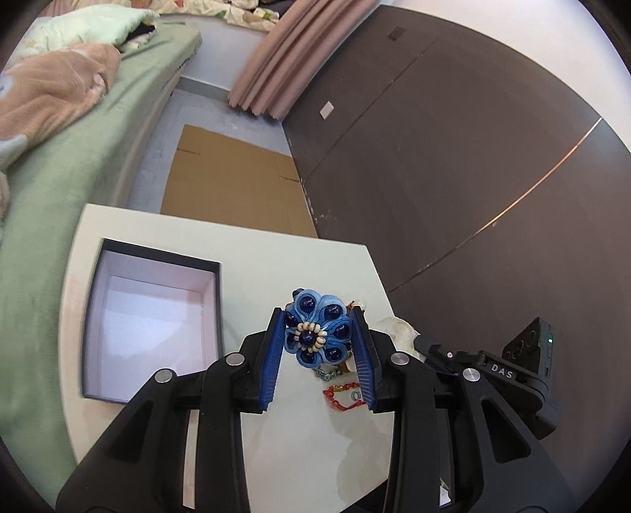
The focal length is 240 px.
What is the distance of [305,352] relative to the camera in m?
0.112

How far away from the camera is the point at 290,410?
0.668ft

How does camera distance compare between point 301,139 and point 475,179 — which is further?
point 301,139

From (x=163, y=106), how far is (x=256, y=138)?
619mm

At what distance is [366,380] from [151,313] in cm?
19.2

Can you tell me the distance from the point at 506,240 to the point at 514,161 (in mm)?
233

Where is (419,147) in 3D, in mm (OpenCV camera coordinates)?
(366, -373, 742)

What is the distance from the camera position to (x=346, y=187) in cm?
100.8

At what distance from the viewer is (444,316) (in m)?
0.625

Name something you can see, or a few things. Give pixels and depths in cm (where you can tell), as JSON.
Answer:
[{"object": "dark wall", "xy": [473, 157], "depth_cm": 58.6}, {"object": "blue fabric flower ornament", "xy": [317, 336], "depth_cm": 10.9}, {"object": "small metal chain", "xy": [326, 375]}, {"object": "white table", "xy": [275, 268], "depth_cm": 29.3}, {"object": "red cord bracelet", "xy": [343, 397]}, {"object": "green bed", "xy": [59, 166]}]

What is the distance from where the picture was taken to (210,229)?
26.5cm

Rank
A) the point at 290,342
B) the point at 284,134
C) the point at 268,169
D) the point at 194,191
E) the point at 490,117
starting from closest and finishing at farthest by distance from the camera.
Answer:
1. the point at 290,342
2. the point at 490,117
3. the point at 194,191
4. the point at 268,169
5. the point at 284,134

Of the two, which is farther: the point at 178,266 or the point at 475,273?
the point at 475,273

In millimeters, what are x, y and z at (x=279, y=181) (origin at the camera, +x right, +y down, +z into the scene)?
(-186, -363, 1179)

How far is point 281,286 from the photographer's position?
285 mm

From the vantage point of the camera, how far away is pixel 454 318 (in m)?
0.602

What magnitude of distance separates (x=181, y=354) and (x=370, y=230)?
31.49 inches

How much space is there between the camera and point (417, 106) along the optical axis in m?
0.749
